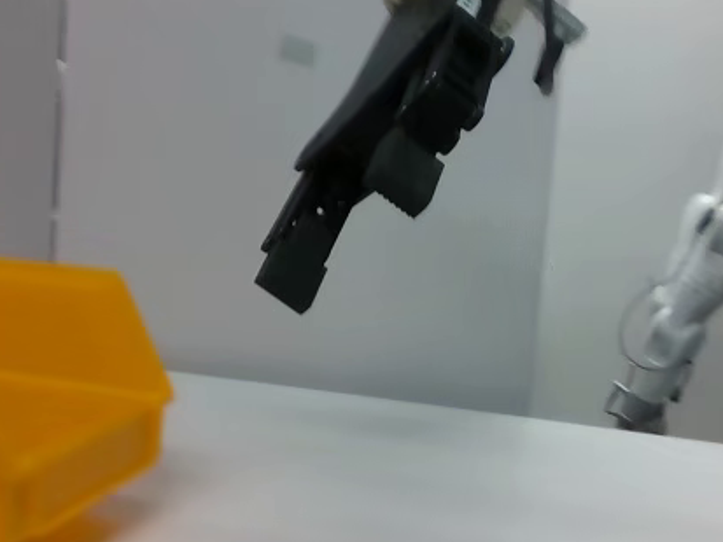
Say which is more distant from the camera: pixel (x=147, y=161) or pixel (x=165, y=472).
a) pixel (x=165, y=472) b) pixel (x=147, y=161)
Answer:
b
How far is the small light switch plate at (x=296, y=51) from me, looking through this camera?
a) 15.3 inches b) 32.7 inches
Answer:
b
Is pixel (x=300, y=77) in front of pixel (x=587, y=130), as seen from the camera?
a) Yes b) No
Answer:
a
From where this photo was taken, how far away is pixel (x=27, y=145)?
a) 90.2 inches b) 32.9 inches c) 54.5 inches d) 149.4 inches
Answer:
b
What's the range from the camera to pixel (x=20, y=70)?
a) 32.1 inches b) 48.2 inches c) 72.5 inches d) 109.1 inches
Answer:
a
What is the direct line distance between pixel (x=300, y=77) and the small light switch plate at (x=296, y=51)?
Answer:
0.8 inches
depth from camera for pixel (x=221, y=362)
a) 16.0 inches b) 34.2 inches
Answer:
b
